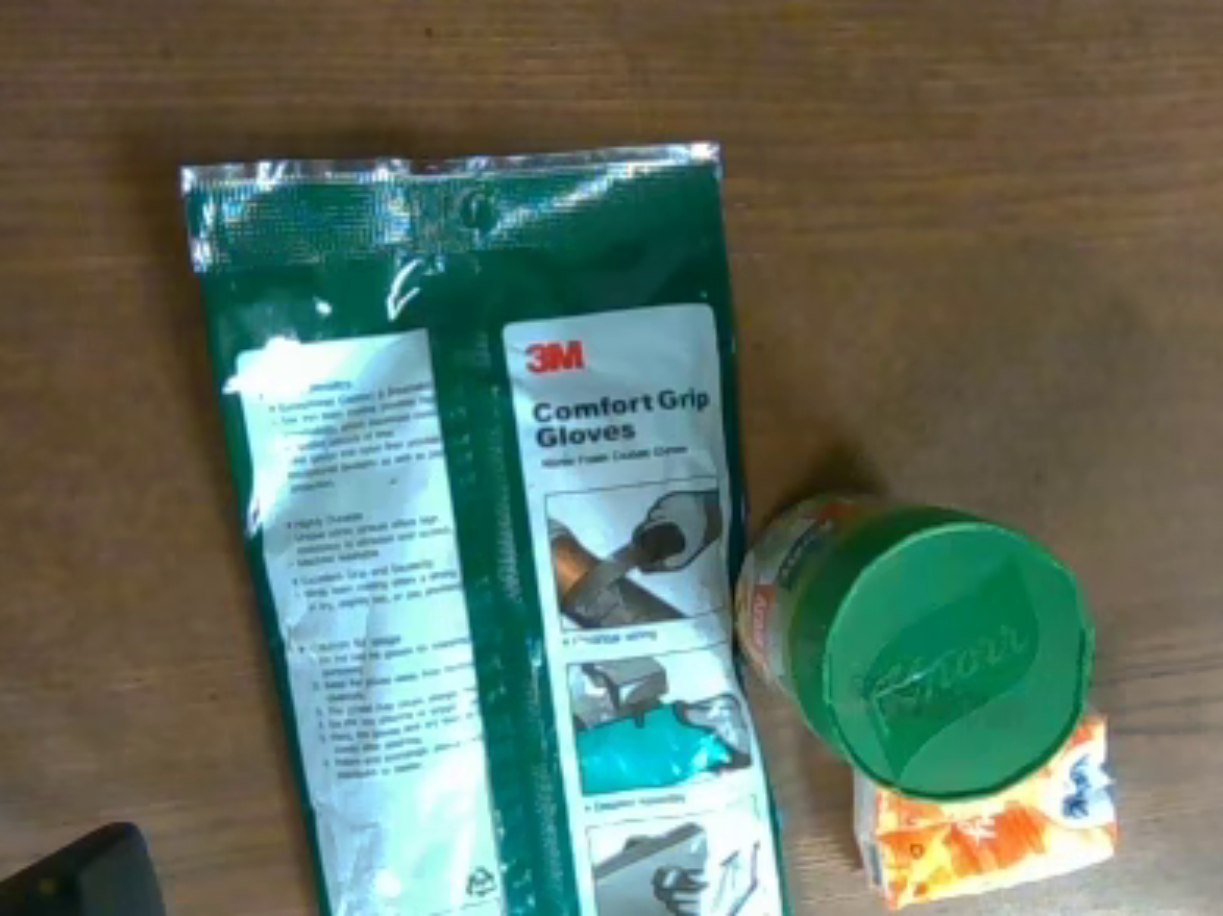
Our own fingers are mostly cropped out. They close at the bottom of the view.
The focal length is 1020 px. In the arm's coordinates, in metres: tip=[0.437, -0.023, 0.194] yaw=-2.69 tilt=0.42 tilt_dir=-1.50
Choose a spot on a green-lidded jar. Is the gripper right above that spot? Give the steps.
Green-lidded jar: pixel (914, 623)
Going straight down, the gripper lands at: (562, 593)
Error right in the picture ≈ 0.074 m
Error up in the picture ≈ 0.002 m
Picture right, in the arm's axes = (cos(yaw), sin(yaw)) = (cos(-2.69), sin(-2.69)) = (-0.900, -0.436)
Picture up, in the arm's axes = (-sin(yaw), cos(yaw)) = (0.436, -0.900)
Move = error right * picture right + error up * picture up = 0.074 * (-0.900, -0.436) + 0.002 * (0.436, -0.900) = (-0.066, -0.034) m
Goal = tip + move = (0.437, -0.023) + (-0.066, -0.034) = (0.371, -0.057) m
Length of the move = sqrt((-0.066)^2 + (-0.034)^2) = 0.074 m
Lined up (within 0.02 m)? 0.074 >= 0.02, so no
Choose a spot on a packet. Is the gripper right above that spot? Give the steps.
Packet: pixel (470, 307)
Going straight down, the gripper lands at: (562, 593)
Error right in the picture ≈ -0.025 m
Error up in the picture ≈ 0.078 m
Picture right, in the arm's axes = (cos(yaw), sin(yaw)) = (cos(-2.69), sin(-2.69)) = (-0.900, -0.436)
Picture up, in the arm's axes = (-sin(yaw), cos(yaw)) = (0.436, -0.900)
Move = error right * picture right + error up * picture up = -0.025 * (-0.900, -0.436) + 0.078 * (0.436, -0.900) = (0.057, -0.059) m
Goal = tip + move = (0.437, -0.023) + (0.057, -0.059) = (0.494, -0.082) m
Length of the move = sqrt(0.057^2 + (-0.059)^2) = 0.082 m
Lined up (within 0.02 m)? 0.082 >= 0.02, so no
